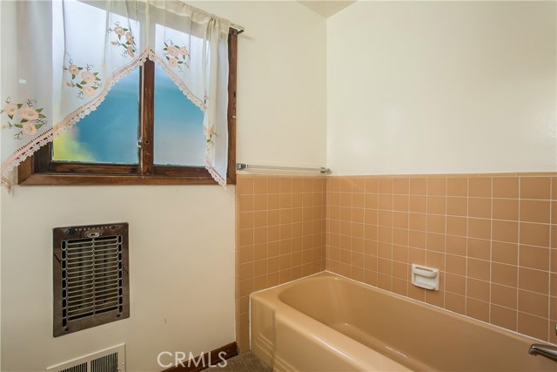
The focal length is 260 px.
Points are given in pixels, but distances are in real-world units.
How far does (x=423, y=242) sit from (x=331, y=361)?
0.92 m

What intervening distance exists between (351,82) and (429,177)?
0.94 meters

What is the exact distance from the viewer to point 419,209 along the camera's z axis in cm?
168

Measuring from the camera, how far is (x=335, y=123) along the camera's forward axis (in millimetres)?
2188

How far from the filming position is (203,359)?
1607 mm

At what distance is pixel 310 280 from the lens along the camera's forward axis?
6.67 feet

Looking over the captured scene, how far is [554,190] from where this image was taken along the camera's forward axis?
1222 mm

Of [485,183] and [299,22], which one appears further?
[299,22]

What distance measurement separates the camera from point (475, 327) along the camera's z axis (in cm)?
142

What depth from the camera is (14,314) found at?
1105mm

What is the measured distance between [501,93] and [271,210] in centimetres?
147

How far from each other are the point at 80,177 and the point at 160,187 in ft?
1.17

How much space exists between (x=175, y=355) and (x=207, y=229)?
72cm

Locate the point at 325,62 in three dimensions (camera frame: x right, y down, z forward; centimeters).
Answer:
(40, -105, 225)

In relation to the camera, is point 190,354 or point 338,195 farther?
point 338,195

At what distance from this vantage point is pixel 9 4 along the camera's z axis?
1049mm

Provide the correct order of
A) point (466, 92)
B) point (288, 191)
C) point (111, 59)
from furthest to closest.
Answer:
1. point (288, 191)
2. point (466, 92)
3. point (111, 59)

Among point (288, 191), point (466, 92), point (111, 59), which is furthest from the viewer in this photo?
point (288, 191)

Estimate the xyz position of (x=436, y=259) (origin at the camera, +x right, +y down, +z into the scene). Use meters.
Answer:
(0.96, 0.44, 1.61)

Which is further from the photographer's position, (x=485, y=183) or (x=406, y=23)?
(x=406, y=23)

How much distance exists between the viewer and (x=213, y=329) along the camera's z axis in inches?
65.4

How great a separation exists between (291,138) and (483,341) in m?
1.65

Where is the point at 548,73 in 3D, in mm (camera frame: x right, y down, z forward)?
(1272, -528, 1247)
